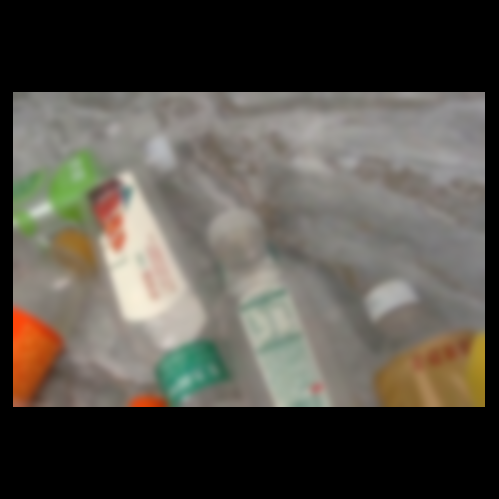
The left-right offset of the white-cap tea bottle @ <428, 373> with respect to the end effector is 9 cm to the right.
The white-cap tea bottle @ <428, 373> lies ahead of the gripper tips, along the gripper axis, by 9 cm.
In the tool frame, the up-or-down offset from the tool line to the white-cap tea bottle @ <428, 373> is 11 cm down.
